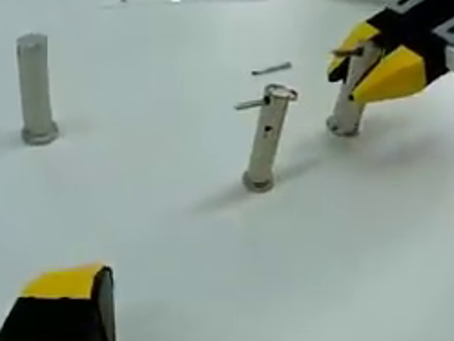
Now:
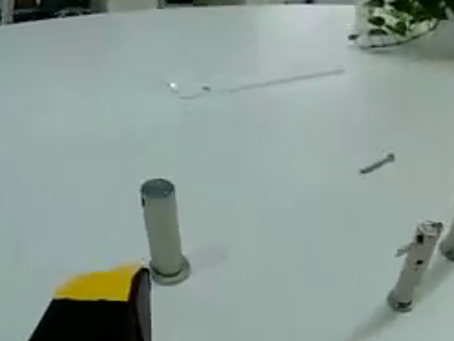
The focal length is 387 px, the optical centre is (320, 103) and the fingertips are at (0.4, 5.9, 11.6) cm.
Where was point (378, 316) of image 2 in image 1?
[231, 192]
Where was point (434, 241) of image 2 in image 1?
[288, 105]
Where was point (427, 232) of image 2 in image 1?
[276, 93]
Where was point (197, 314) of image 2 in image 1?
[54, 173]
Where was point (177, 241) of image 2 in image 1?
[47, 102]
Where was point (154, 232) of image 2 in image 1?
[26, 88]
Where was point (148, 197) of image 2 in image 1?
[22, 49]
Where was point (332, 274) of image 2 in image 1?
[194, 150]
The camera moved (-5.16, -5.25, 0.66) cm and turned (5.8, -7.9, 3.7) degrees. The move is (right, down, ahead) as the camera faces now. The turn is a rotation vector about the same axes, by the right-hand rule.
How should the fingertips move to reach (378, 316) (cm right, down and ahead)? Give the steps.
Same point in image 1: (231, 192)
Lens distortion: too large to triangulate
Depth by eye ≈ 20.4 cm
Right of the camera ≈ 3.4 cm
Down from the camera ≈ 12.7 cm
From the fingertips = (right, down, depth) - fingertips = (3.4, 12.7, 20.4) - (0.4, 5.9, 11.6) = (3.0, 6.8, 8.8) cm
Would the fingertips close on that exact spot? no
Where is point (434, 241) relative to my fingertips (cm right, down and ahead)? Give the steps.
Same point in image 1: (288, 105)
Lens distortion: too large to triangulate
Depth by eye ≈ 19.2 cm
Right of the camera ≈ 6.1 cm
Down from the camera ≈ 7.4 cm
From the fingertips = (right, down, depth) - fingertips = (6.1, 7.4, 19.2) - (0.4, 5.9, 11.6) = (5.7, 1.5, 7.6) cm
Would the fingertips close on that exact spot? no
